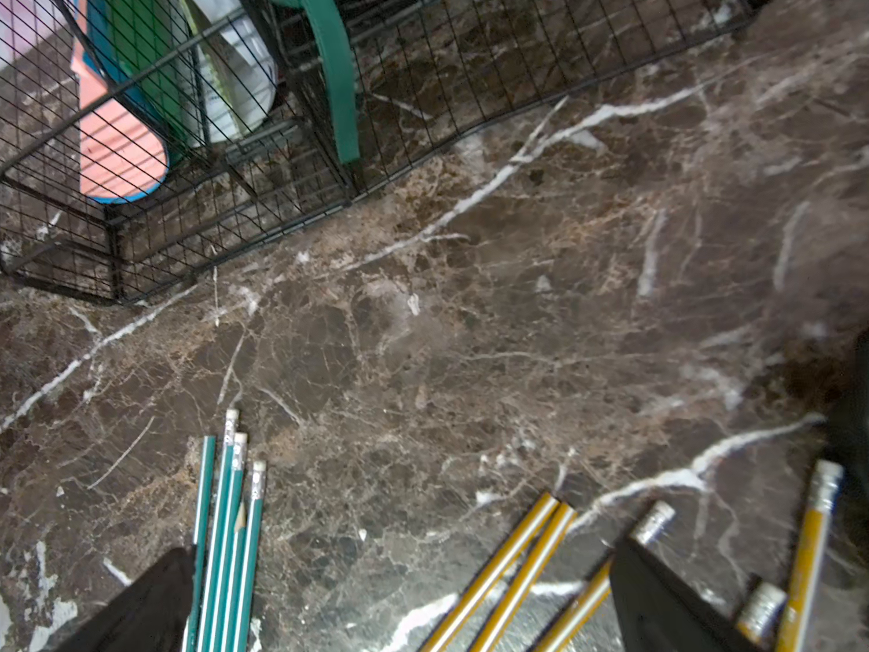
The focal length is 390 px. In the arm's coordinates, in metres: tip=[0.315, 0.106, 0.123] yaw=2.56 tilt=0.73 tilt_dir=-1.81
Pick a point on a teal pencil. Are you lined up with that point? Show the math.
Teal pencil: pixel (260, 466)
Spot straight below the gripper: (454, 504)
Gap right in the picture ≈ -0.110 m
Gap up in the picture ≈ 0.014 m
Picture right, in the arm's axes = (cos(yaw), sin(yaw)) = (cos(2.56), sin(2.56)) = (-0.836, 0.549)
Picture up, in the arm's axes = (-sin(yaw), cos(yaw)) = (-0.549, -0.836)
Move = gap right * picture right + gap up * picture up = -0.110 * (-0.836, 0.549) + 0.014 * (-0.549, -0.836) = (0.084, -0.072) m
Target = tip + move = (0.315, 0.106) + (0.084, -0.072) = (0.399, 0.034) m
Length of the move = sqrt(0.084^2 + (-0.072)^2) = 0.111 m
Lined up (within 0.02 m)? 0.111 >= 0.02, so no
